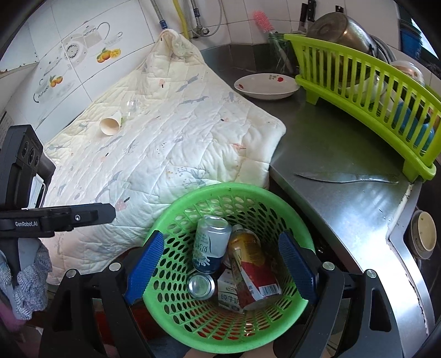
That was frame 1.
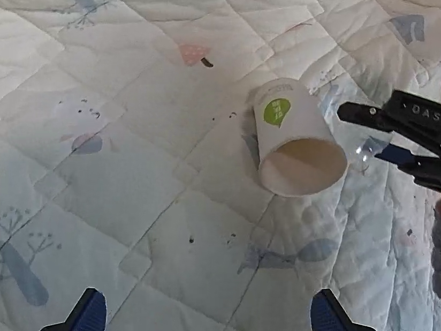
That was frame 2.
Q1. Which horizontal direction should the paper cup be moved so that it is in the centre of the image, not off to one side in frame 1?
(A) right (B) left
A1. A

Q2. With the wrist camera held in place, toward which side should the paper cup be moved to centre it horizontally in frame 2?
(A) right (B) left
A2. B

